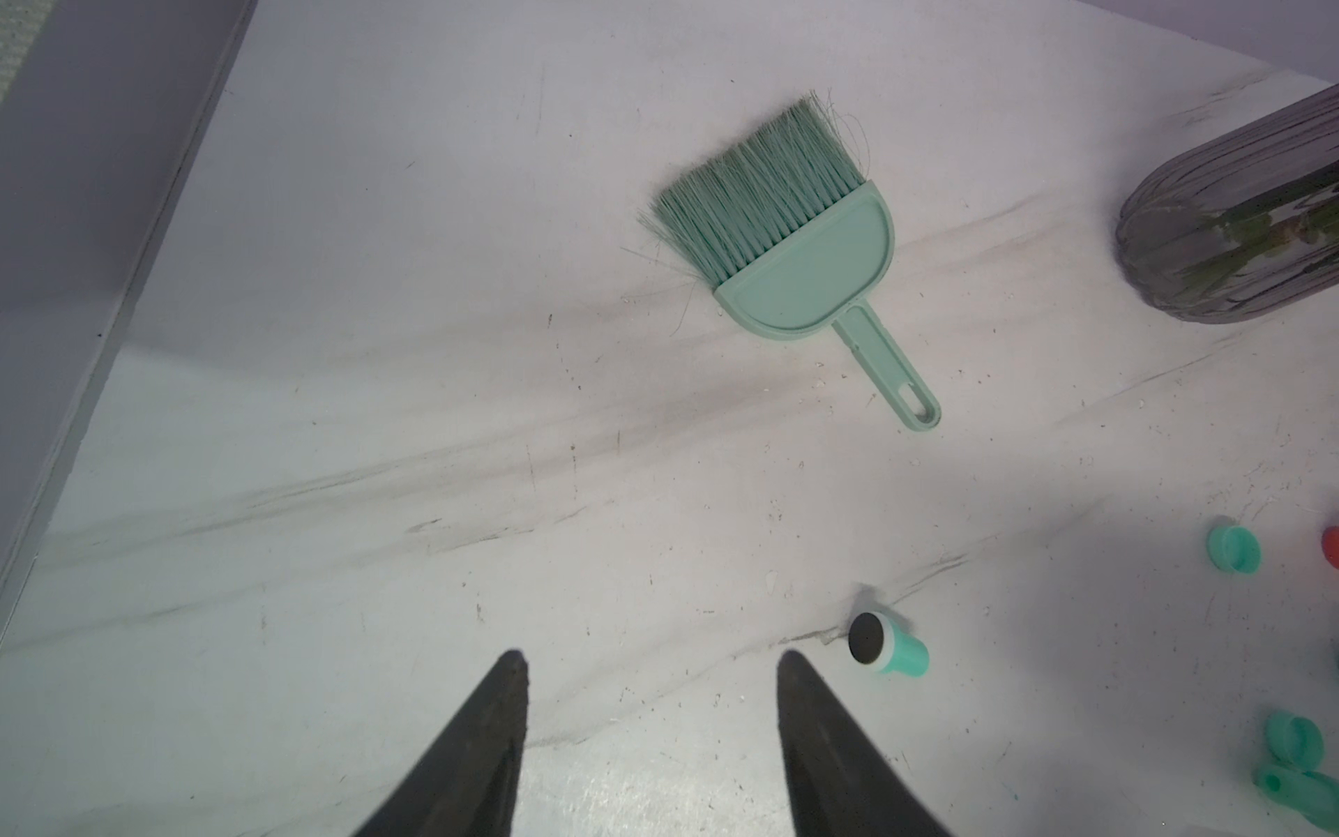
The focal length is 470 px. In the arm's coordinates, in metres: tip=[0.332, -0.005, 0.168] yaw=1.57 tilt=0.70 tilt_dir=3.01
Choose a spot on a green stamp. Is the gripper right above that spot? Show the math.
Green stamp: at (892, 649)
Going straight down, the gripper lands at: (628, 588)
Offset right in the picture ≈ 0.127 m
Offset up in the picture ≈ -0.026 m
Picture right, in the arm's axes = (cos(yaw), sin(yaw)) = (cos(1.57), sin(1.57)) = (0.001, 1.000)
Picture up, in the arm's axes = (-sin(yaw), cos(yaw)) = (-1.000, 0.001)
Move = offset right × picture right + offset up × picture up = 0.127 × (0.001, 1.000) + (-0.026) × (-1.000, 0.001) = (0.026, 0.127) m
Target = tip + move = (0.332, -0.005) + (0.026, 0.127) = (0.358, 0.122) m
Distance to move = √(0.026² + 0.127²) = 0.130 m
Lined up (within 0.02 m)? 0.130 ≥ 0.02, so no
